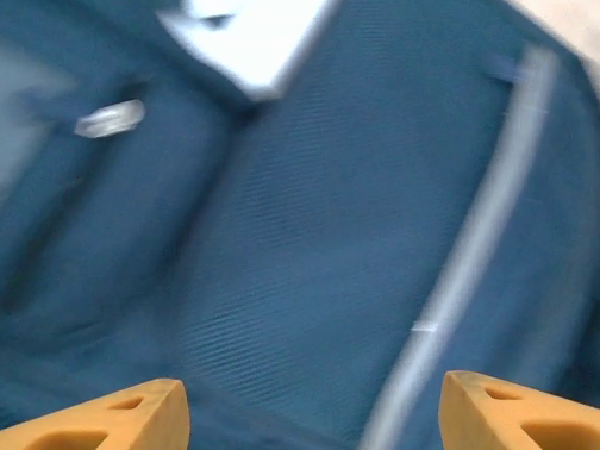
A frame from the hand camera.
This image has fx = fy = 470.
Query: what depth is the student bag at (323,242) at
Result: 20.3 cm
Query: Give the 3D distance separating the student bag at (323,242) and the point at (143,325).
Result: 8.1 cm
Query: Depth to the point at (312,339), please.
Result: 19.4 cm
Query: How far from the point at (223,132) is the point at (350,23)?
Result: 8.7 cm
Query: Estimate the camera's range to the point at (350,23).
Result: 22.9 cm
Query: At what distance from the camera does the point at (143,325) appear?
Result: 17.9 cm
